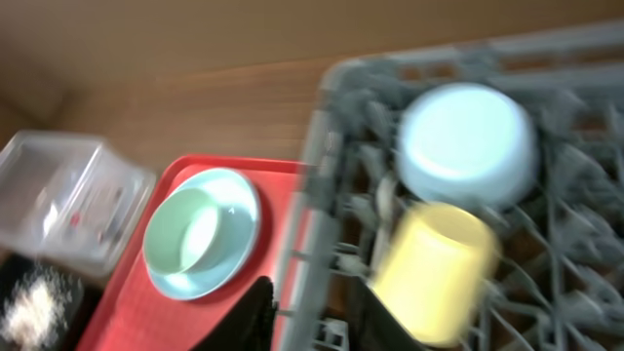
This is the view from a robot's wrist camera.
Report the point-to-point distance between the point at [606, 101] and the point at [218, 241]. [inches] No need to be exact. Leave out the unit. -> 17
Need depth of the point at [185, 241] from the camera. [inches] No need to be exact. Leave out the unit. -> 18
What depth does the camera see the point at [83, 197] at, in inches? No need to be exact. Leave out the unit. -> 18
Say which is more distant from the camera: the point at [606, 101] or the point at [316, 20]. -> point at [316, 20]
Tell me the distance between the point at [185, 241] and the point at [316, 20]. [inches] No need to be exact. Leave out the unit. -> 15
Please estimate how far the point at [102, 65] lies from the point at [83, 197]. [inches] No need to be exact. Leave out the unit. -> 17
